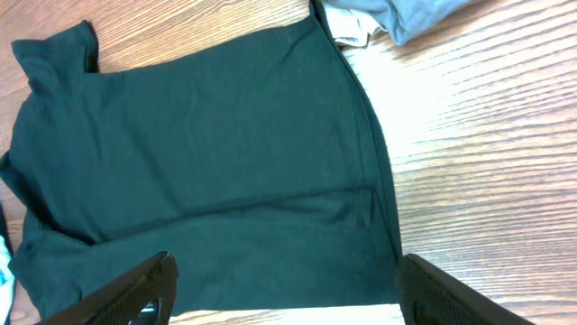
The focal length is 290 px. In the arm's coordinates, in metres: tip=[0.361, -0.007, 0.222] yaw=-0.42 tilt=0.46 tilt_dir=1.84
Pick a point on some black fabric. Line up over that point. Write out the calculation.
Black fabric: at (205, 157)
Going straight down, the gripper lands at: (351, 179)
Offset right in the picture ≈ -0.182 m
Offset up in the picture ≈ 0.018 m
Picture right, in the arm's axes = (cos(yaw), sin(yaw)) = (cos(-0.42), sin(-0.42)) = (0.913, -0.408)
Picture up, in the arm's axes = (-sin(yaw), cos(yaw)) = (0.408, 0.913)
Move = offset right × picture right + offset up × picture up = -0.182 × (0.913, -0.408) + 0.018 × (0.408, 0.913) = (-0.159, 0.091) m
Target = tip + move = (0.361, -0.007) + (-0.159, 0.091) = (0.202, 0.084) m
Distance to move = √((-0.159)² + 0.091²) = 0.183 m
Lined up to begin with (within 0.02 m)? 0.183 ≥ 0.02, so no
